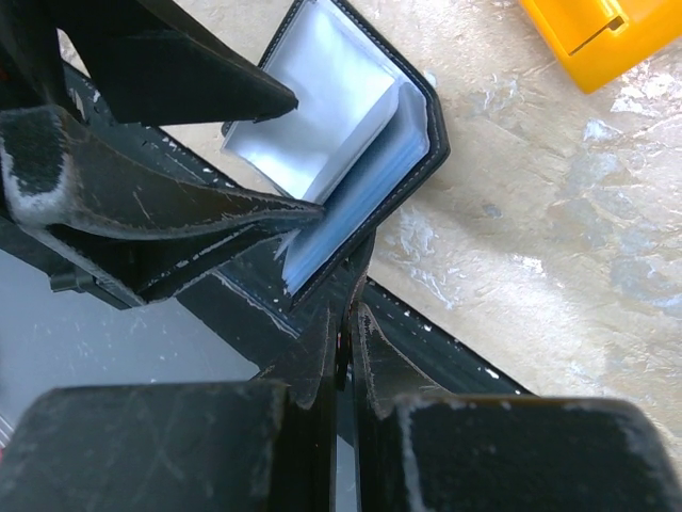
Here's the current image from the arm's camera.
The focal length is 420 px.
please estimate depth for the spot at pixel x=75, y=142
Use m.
Maybe 0.083 meters.
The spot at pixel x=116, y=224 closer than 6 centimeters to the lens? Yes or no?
no
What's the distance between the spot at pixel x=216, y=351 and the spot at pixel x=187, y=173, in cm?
~13.4 centimeters
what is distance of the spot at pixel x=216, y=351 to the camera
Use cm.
Looks like 32.0 centimeters.
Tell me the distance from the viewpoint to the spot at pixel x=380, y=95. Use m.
The depth is 0.198 meters.
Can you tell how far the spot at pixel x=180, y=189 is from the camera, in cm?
Depth: 11.7 centimeters.
